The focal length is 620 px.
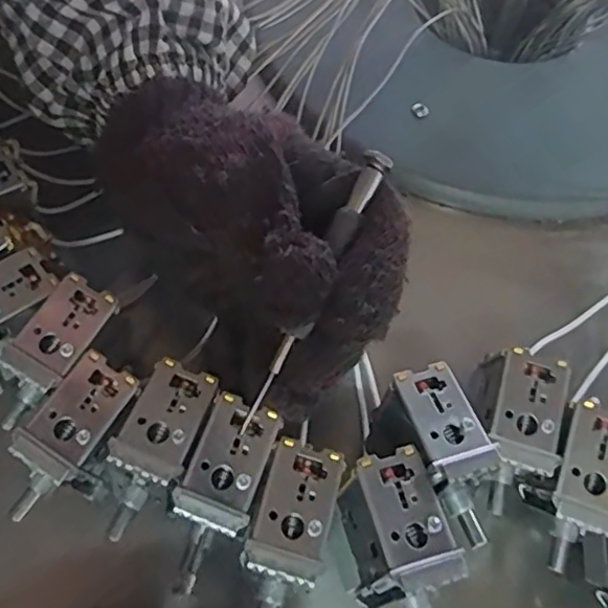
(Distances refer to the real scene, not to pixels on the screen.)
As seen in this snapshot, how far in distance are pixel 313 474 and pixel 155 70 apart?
158 mm

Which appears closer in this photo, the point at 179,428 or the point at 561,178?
the point at 179,428

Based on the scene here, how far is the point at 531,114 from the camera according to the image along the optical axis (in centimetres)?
34.2

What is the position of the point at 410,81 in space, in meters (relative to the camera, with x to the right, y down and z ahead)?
(0.060, -0.125, 0.336)

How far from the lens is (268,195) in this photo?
19.3 cm

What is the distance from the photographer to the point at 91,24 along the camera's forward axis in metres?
0.24

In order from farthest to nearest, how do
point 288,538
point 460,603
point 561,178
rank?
point 460,603 → point 561,178 → point 288,538

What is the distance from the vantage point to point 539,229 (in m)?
0.31

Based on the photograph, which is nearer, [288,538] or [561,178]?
[288,538]

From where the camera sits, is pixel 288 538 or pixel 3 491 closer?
pixel 288 538

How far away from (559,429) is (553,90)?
229mm

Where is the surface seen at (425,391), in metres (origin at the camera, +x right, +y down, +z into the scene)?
(0.040, 0.028, 0.210)

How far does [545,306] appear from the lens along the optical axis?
0.954ft

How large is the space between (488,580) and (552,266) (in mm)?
354

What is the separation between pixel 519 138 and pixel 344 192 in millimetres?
176

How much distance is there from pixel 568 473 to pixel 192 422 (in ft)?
0.40

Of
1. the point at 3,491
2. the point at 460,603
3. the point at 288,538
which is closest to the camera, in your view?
the point at 288,538

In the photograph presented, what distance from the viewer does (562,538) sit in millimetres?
214

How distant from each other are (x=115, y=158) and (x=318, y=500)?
142 millimetres

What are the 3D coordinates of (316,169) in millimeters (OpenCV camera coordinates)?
(4, -46, 207)

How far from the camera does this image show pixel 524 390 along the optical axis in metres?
0.21

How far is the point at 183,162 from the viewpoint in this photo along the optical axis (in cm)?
20.0

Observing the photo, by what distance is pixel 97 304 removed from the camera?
0.22m
